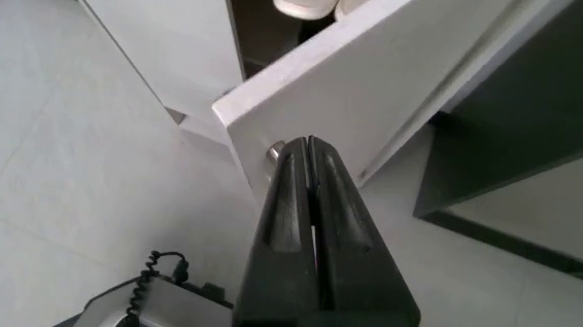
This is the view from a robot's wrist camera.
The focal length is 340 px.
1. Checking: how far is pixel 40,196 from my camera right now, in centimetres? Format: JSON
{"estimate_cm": 98.6}
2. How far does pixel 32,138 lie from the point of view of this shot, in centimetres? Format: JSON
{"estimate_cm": 102.6}
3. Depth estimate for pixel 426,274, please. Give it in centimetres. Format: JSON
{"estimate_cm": 89.0}
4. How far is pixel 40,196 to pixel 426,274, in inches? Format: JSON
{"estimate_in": 44.7}
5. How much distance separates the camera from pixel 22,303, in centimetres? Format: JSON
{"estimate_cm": 92.0}
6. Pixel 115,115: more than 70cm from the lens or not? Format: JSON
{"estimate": true}
